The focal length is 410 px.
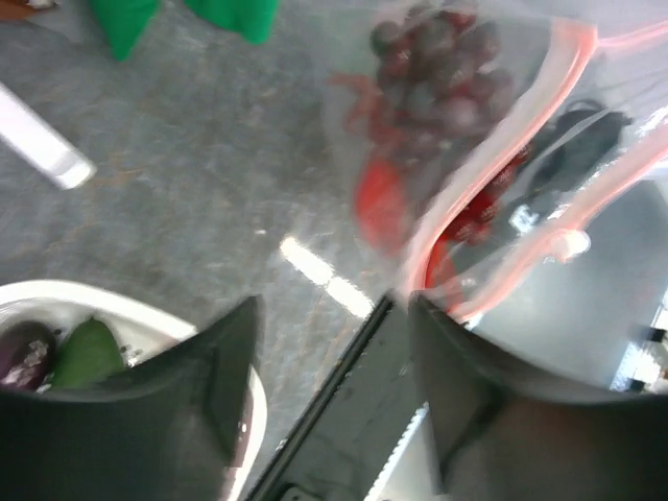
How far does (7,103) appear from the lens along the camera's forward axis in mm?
319

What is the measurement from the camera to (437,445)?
4.11 inches

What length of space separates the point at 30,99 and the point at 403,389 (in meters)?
0.485

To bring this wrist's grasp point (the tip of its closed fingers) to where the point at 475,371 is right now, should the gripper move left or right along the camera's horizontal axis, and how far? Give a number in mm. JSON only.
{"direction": "right", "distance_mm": 28}

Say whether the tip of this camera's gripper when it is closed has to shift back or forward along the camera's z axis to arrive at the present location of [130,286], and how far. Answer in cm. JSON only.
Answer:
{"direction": "forward", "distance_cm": 22.7}

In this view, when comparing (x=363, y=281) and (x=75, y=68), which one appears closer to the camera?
(x=75, y=68)

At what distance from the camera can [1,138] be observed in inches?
13.07

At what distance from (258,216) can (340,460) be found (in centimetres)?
29.6

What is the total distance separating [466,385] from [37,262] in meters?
0.387

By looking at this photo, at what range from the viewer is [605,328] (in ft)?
2.327

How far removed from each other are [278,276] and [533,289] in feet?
1.335

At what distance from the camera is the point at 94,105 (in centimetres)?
36.2

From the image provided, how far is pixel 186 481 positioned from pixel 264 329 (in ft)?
1.194

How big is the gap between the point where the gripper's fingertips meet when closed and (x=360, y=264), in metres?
0.338

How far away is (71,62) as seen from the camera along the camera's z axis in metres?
0.354

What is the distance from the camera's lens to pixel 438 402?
10.5cm

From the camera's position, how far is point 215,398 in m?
0.090

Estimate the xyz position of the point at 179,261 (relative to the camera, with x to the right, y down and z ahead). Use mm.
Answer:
(-156, 9, 395)

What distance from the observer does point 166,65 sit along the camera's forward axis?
1.276 feet

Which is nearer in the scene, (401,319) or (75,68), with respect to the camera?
(75,68)

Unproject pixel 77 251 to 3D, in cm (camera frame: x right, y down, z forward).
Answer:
(-23.1, -0.1, 35.7)

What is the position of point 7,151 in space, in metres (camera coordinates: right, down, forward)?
(-0.275, -0.083, 0.334)

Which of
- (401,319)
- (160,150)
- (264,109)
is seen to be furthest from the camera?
(401,319)

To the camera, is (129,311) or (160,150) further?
(160,150)

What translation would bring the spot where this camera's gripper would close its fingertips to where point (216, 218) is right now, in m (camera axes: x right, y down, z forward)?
(-0.122, -0.052, 0.262)

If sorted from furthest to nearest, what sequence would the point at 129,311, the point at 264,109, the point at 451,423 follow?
the point at 264,109, the point at 129,311, the point at 451,423

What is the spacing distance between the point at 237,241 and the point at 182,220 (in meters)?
0.057
